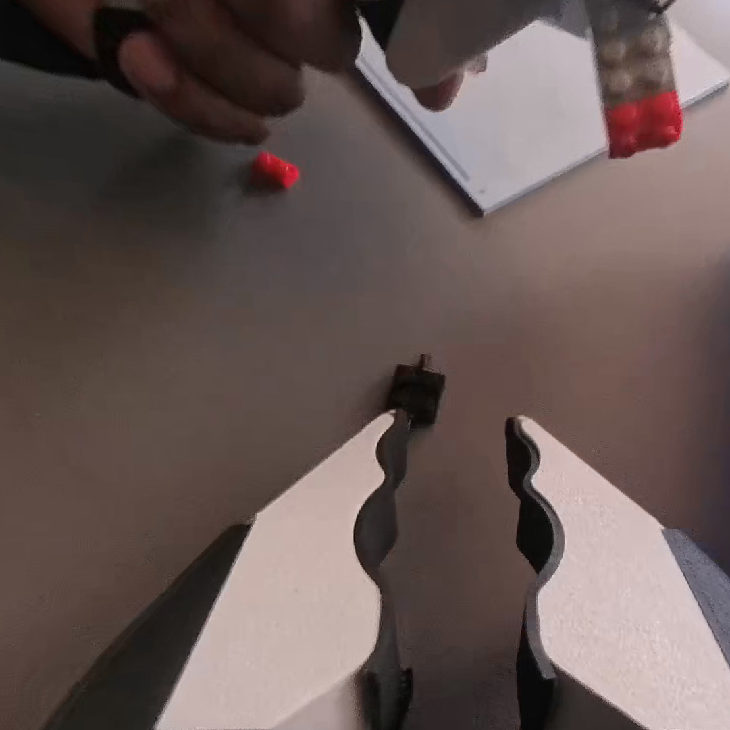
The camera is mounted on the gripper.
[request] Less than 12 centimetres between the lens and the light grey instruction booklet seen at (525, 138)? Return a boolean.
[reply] False
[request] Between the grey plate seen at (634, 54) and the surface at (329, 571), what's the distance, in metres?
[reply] As the crow flies, the grey plate seen at (634, 54) to the surface at (329, 571) is 0.129 metres.
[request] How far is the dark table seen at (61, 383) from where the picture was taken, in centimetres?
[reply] The distance between the lens and the dark table seen at (61, 383) is 19.7 centimetres.
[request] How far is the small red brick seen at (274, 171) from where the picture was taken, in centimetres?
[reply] The z-distance from the camera to the small red brick seen at (274, 171) is 22.6 centimetres.
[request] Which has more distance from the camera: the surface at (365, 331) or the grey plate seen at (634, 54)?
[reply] Depth comparison of the grey plate seen at (634, 54) and the surface at (365, 331): the farther is the surface at (365, 331).
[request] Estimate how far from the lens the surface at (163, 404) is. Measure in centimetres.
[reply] The surface at (163, 404) sits 18.8 centimetres from the camera.
